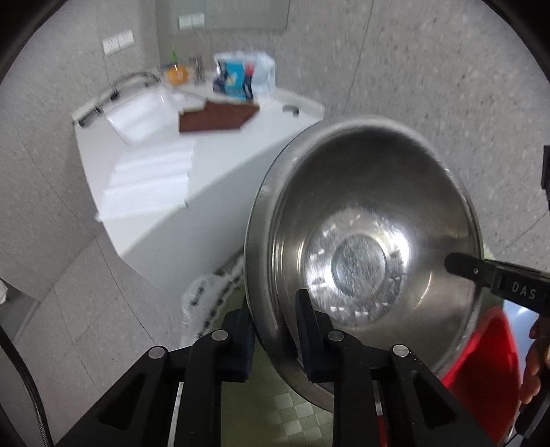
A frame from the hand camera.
Could you check if point (401, 306) is closer to the camera than 35 cm? Answer yes or no. -> yes
Could you check if point (330, 249) is closer to the camera than 30 cm? Answer yes or no. -> yes
Could you check if point (319, 80) is closer to the camera than 90 cm? Answer yes or no. -> yes
Could you check if point (385, 323) is closer to the camera than 20 cm? Answer yes or no. -> yes
Could you check if point (160, 338) is closer to the camera than 120 cm? Answer yes or no. -> yes
Could you check if point (445, 235) is closer to the camera than 6.6 cm? Answer yes or no. -> no
